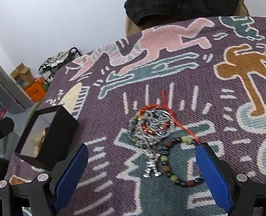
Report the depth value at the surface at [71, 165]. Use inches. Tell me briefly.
The surface at [71, 165] is at a depth of 3.3 in.

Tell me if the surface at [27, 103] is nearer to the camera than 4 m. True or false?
true

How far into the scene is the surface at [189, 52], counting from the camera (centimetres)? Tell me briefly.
The surface at [189, 52] sits 32.5 cm from the camera.

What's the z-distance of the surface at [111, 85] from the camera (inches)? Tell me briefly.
From the viewpoint of this photo, the surface at [111, 85] is 14.1 in away.

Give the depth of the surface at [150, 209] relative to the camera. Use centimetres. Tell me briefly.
From the lens, the surface at [150, 209] is about 15.6 cm away.

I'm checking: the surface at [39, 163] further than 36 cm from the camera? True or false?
false

